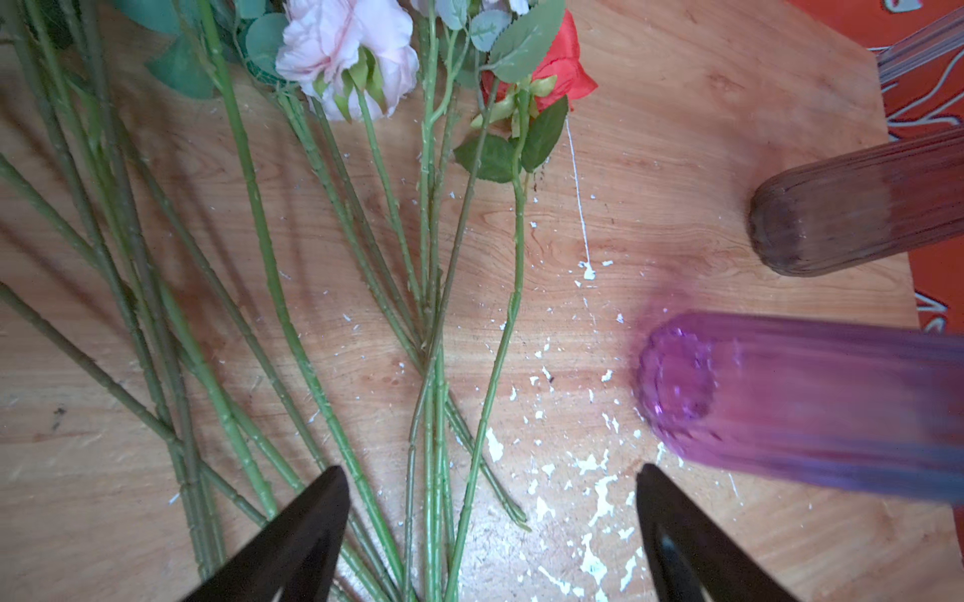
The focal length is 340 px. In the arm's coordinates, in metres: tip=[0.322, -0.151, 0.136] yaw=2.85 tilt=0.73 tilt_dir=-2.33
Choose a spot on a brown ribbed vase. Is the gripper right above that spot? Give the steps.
Brown ribbed vase: at (860, 208)
Where the gripper would land: (417, 416)
Error right in the picture ≈ 0.358 m
Error up in the picture ≈ 0.148 m
Picture right, in the arm's axes = (cos(yaw), sin(yaw)) = (cos(2.85), sin(2.85)) = (-0.958, 0.287)
Picture up, in the arm's axes = (-sin(yaw), cos(yaw)) = (-0.287, -0.958)
Move = error right × picture right + error up × picture up = 0.358 × (-0.958, 0.287) + 0.148 × (-0.287, -0.958) = (-0.385, -0.039) m
Target = tip + move = (0.322, -0.151) + (-0.385, -0.039) = (-0.063, -0.190) m
Distance to move = √((-0.385)² + (-0.039)²) = 0.387 m
Lined up (within 0.02 m)? 0.387 ≥ 0.02, so no
